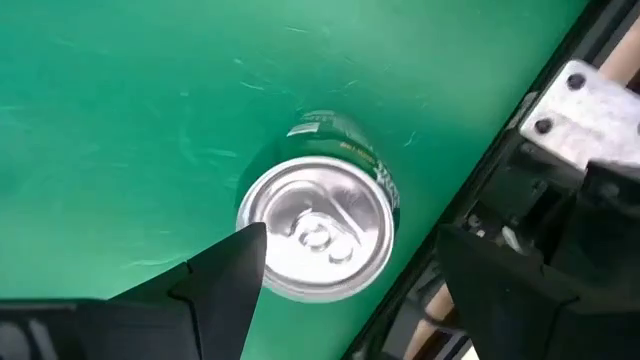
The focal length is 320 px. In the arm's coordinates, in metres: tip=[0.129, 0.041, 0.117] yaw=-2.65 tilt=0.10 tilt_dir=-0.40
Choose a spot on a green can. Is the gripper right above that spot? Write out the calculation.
Green can: pixel (319, 232)
Going straight down, the gripper lands at: (354, 227)
Error right in the picture ~ -0.013 m
Error up in the picture ~ -0.002 m
Picture right, in the arm's axes = (cos(yaw), sin(yaw)) = (cos(-2.65), sin(-2.65)) = (-0.882, -0.472)
Picture up, in the arm's axes = (-sin(yaw), cos(yaw)) = (0.472, -0.882)
Move = error right * picture right + error up * picture up = -0.013 * (-0.882, -0.472) + (-0.002) * (0.472, -0.882) = (0.011, 0.008) m
Target = tip + move = (0.129, 0.041) + (0.011, 0.008) = (0.140, 0.049) m
Distance to move = sqrt(0.011**2 + 0.008**2) = 0.014 m
Lined up (within 0.02 m)? 0.014 < 0.02, so yes
